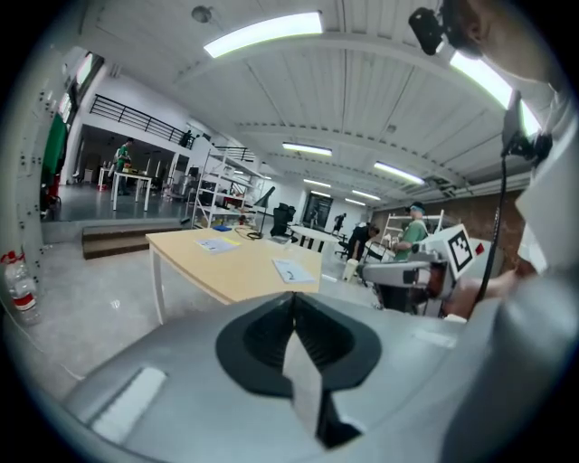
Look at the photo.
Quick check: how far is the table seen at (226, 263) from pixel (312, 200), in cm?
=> Approximately 503.4cm.
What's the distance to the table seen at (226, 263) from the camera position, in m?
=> Approximately 0.640m.
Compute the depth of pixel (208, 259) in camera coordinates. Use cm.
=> Approximately 60.9cm.
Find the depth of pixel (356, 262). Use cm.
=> Approximately 252.3cm.
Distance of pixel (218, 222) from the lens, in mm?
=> Approximately 3032mm.
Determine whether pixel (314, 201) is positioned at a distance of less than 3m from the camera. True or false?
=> False.
